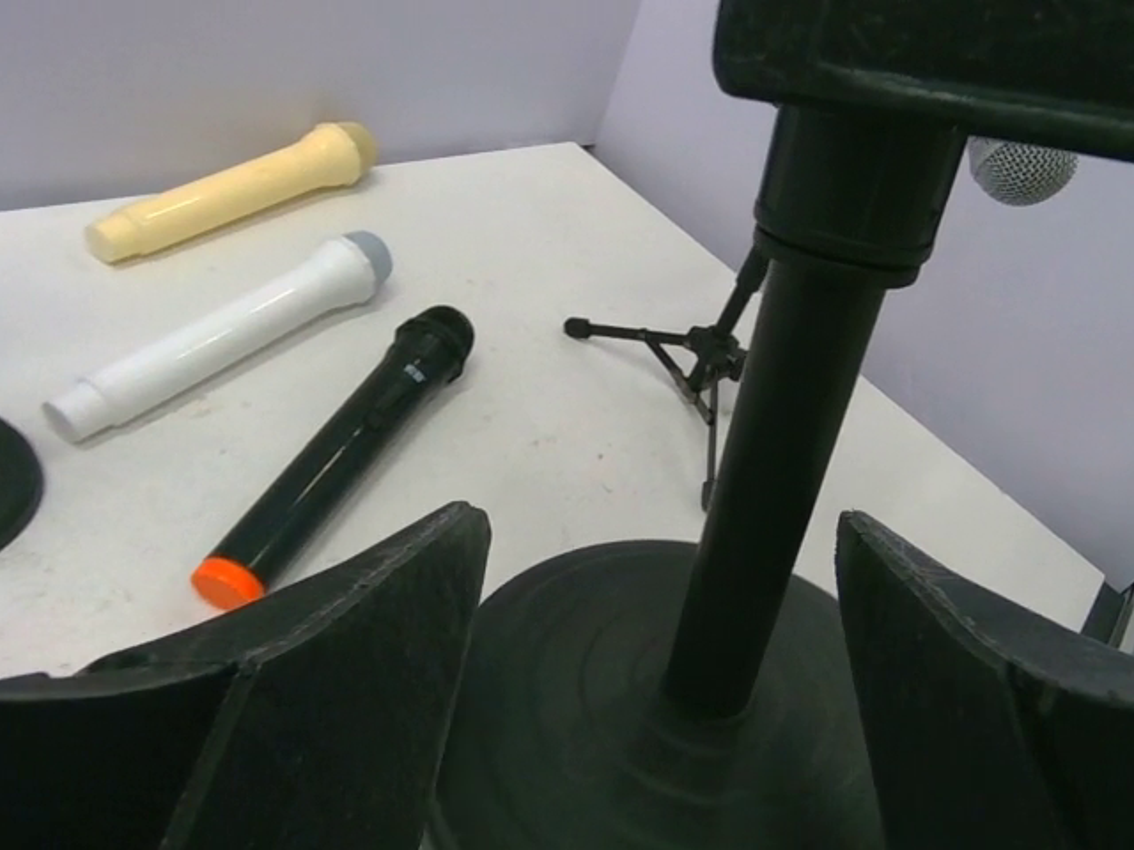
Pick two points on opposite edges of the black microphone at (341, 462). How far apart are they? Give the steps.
Real size ≈ 3.3 cm
Endpoints: (313, 437), (358, 477)
Apparent size = √((358 - 313)² + (477 - 437)²) = 60 px
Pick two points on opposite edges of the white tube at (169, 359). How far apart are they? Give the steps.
Real size ≈ 22.8 cm
Endpoints: (50, 420), (387, 250)
Apparent size = √((387 - 50)² + (420 - 250)²) = 377 px
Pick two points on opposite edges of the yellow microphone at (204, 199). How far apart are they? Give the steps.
Real size ≈ 22.7 cm
Endpoints: (86, 240), (372, 142)
Apparent size = √((372 - 86)² + (240 - 142)²) = 302 px
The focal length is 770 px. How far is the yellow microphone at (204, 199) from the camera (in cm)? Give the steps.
Depth = focal length · real size / apparent size = 770 · 22.7 / 302 = 57.9 cm
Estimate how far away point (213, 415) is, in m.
0.451
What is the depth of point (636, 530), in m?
0.510
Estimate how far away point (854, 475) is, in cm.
63.8
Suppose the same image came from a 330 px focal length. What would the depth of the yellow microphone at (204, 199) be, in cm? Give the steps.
Depth = focal length · real size / apparent size = 330 · 22.7 / 302 = 24.8 cm
